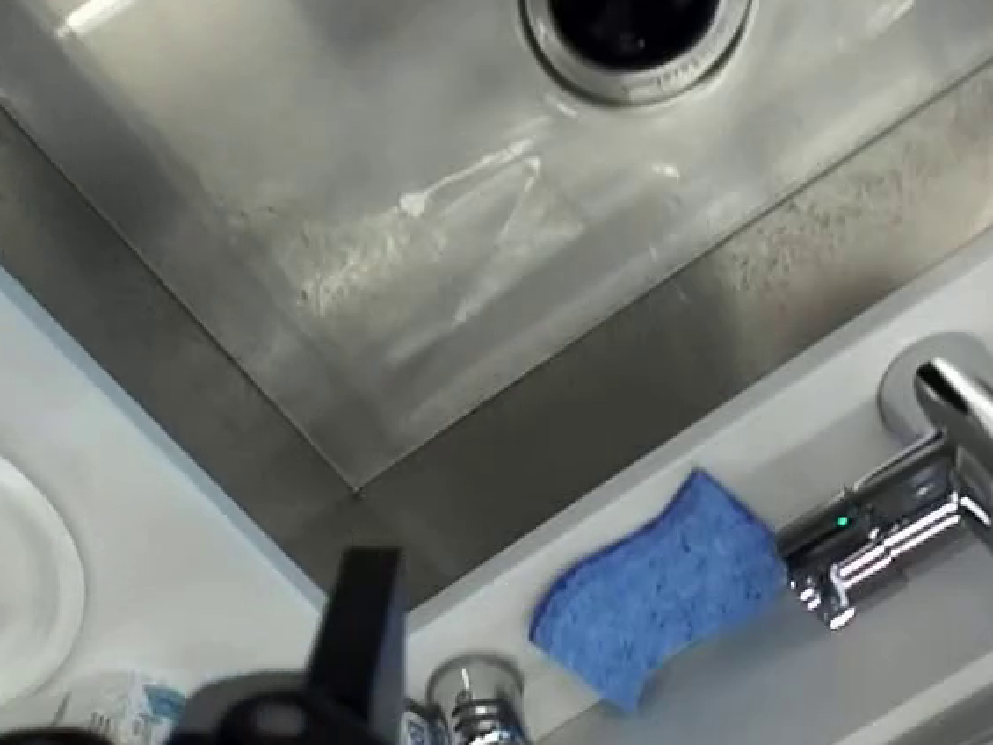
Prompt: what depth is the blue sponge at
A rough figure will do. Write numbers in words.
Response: Five hundred seventy-five millimetres.

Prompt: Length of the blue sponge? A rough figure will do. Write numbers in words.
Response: One hundred eight millimetres.

